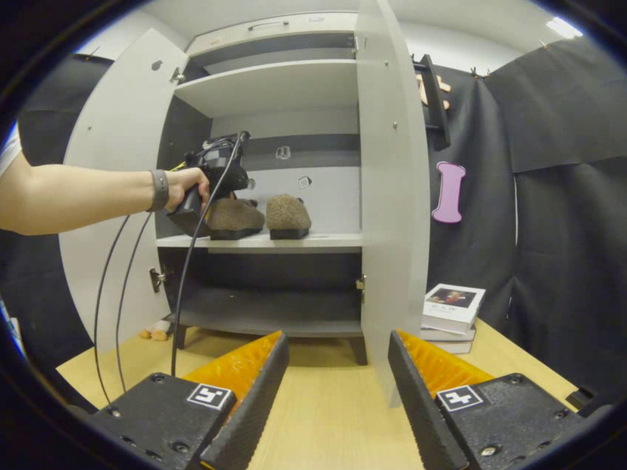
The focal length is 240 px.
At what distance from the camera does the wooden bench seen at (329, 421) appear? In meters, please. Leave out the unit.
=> 0.267
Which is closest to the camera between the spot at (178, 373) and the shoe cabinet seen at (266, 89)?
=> spot at (178, 373)
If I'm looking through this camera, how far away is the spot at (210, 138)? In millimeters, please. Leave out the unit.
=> 691
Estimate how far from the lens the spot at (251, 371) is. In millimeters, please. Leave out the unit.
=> 96
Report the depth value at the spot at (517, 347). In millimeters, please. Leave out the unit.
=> 352
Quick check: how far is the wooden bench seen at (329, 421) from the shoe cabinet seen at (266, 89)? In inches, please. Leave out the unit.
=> 33.0
